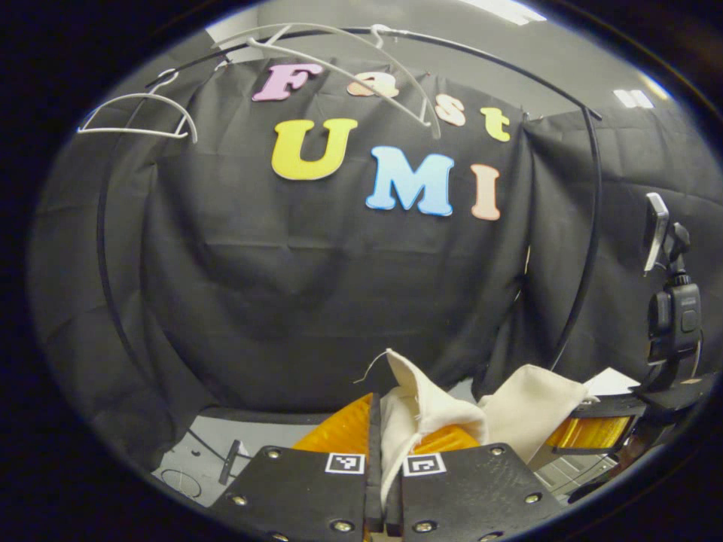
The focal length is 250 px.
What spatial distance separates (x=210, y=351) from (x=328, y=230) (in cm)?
75.0

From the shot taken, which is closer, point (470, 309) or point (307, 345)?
point (307, 345)

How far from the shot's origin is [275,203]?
2.586 ft

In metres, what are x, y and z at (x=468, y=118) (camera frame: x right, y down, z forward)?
(0.486, -0.834, 0.841)

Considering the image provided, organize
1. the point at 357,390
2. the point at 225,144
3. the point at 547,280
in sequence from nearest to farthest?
the point at 225,144 < the point at 547,280 < the point at 357,390

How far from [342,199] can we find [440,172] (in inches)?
17.42

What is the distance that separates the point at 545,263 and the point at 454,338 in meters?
0.62

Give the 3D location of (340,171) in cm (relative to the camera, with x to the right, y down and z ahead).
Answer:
(-8.6, -41.8, 82.0)

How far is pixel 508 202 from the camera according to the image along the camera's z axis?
3.241ft

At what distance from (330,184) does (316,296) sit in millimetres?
464

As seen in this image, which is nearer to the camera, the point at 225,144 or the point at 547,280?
the point at 225,144

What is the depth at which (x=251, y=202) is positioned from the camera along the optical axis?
0.77 meters

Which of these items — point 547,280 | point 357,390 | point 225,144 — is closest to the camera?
point 225,144

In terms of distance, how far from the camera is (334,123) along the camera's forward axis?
2.512ft

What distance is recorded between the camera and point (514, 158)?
0.95 m

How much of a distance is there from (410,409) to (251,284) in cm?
80.7

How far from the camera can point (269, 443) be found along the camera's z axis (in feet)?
2.77

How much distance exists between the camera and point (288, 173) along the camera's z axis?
2.642ft

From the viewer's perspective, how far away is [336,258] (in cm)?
86.2

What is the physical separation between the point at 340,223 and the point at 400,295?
0.40 m

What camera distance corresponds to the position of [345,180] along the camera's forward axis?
0.83 metres

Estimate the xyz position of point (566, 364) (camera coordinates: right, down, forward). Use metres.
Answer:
(0.925, 0.491, 0.715)

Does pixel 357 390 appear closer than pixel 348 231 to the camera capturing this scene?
No
